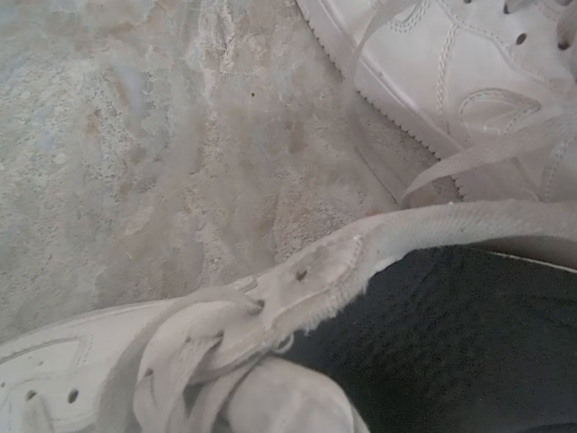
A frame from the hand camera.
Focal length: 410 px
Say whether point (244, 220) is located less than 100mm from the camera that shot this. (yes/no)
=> no
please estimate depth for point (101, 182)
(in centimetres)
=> About 20.1cm.
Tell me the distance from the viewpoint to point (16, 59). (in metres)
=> Maybe 0.202m.
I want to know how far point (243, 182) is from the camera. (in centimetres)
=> 21.0cm.
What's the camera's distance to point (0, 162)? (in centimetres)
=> 19.6cm.
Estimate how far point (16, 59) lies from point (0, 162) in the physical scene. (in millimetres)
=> I get 44mm.
